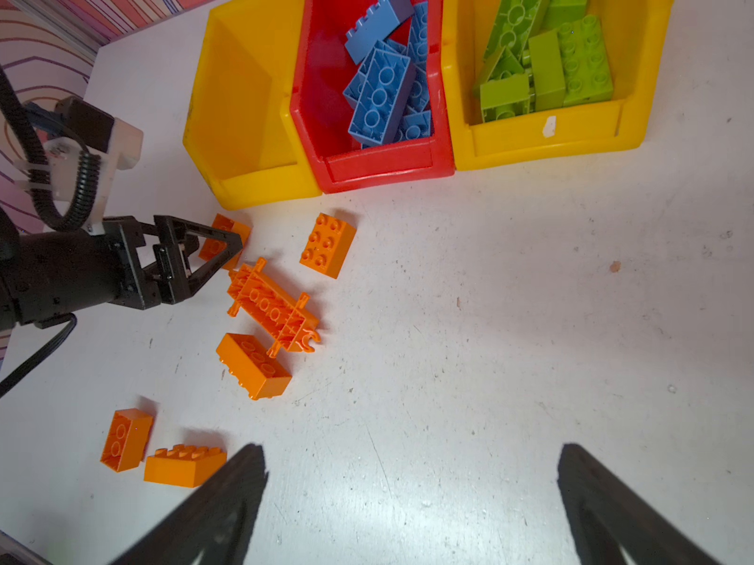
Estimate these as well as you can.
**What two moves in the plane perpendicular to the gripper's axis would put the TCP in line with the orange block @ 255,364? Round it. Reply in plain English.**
It's 13 cm left and 10 cm down in the gripper's frame.

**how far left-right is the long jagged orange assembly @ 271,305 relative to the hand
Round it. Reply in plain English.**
Close to 12 cm left.

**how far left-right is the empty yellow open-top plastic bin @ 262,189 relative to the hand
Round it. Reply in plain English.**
Close to 13 cm left.

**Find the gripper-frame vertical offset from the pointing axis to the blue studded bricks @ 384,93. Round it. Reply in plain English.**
The gripper should go 10 cm up.

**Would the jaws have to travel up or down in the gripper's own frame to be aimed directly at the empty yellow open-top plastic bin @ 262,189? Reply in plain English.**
Move up.

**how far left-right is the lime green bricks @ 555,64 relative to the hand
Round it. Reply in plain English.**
Close to 11 cm right.

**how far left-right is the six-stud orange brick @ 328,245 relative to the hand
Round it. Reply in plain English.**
Close to 7 cm left.

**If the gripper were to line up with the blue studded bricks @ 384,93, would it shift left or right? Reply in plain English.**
From what I can see, left.

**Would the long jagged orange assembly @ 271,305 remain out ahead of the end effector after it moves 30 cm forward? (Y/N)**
N

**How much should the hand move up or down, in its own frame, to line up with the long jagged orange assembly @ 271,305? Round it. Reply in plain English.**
It's 6 cm down in the gripper's frame.

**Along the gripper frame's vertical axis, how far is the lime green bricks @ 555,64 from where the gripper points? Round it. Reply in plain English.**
Move 12 cm up.

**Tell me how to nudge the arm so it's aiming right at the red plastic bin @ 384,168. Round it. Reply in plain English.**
Shift it 2 cm left and 5 cm up.

